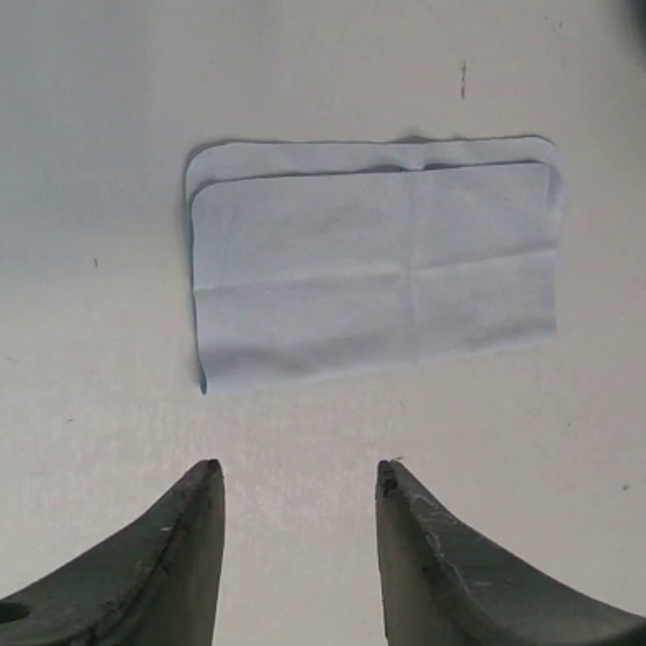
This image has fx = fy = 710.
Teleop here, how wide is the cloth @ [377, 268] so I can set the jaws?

3 inches

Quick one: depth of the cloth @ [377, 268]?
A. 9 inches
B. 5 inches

A.

